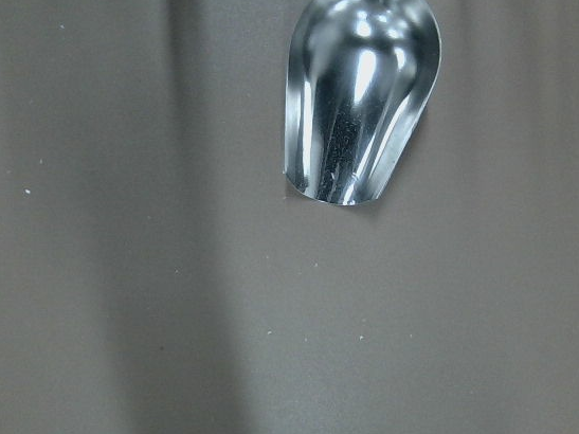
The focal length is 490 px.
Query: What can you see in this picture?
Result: A shiny metal scoop on a grey surface
Query: Less than 80 centimeters between the lens and the spot at pixel (182, 234)?
Result: Yes.
Query: Depth of the spot at pixel (536, 289) from the viewer (centimeters)?
Result: 35.3 centimeters.
Query: How far off is the metal scoop at (361, 86) from whoever took this picture (centimeters)?
Result: 31.9 centimeters.
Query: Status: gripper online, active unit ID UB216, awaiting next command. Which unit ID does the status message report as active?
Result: UB216
Query: How far does the camera sit from the spot at pixel (482, 367) (centimeters)?
Result: 35.6 centimeters.
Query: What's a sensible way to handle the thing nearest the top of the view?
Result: Grip it gently from the sides and avoid pressing on its thin front edge.
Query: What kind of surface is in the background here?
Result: It's a plain, dull grey-brown surface with small pale specks scattered over it.
